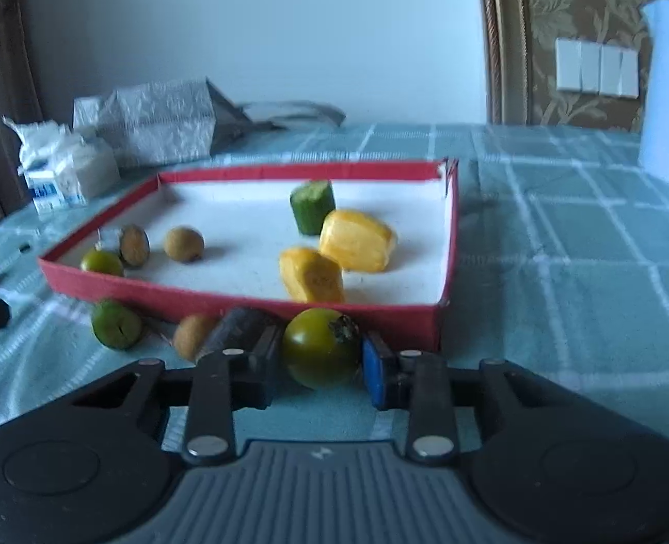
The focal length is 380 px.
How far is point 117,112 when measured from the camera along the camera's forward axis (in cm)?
50.3

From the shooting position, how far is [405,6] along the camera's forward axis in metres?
0.574

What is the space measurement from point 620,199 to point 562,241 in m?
0.126

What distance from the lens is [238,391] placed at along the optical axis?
9.2cm

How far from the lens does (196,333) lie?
0.189 meters

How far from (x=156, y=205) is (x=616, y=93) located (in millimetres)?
746

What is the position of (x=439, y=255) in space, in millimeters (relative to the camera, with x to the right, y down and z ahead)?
(70, -10, 251)

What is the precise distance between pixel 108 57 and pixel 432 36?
31.25 inches

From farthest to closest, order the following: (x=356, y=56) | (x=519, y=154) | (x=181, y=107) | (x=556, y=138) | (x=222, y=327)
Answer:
(x=356, y=56), (x=181, y=107), (x=556, y=138), (x=519, y=154), (x=222, y=327)

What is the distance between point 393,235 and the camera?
243 mm

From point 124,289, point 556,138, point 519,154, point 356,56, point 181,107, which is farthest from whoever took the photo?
point 356,56

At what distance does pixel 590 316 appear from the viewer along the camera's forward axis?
0.610 feet

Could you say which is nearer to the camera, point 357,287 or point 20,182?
point 357,287

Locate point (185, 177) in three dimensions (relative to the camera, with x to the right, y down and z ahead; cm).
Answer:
(-16.1, -10.1, 38.5)

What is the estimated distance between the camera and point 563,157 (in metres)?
0.388

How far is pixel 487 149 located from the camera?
1.423 feet

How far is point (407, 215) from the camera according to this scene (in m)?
0.301

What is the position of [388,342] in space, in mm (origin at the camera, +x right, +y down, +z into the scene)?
(26, 34, 180)

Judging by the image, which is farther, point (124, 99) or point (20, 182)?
point (20, 182)

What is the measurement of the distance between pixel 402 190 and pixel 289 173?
10.8 cm

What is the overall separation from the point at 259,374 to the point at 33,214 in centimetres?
58.9

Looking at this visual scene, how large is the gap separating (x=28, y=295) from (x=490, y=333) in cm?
36.9

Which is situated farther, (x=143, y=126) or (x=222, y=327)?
(x=143, y=126)
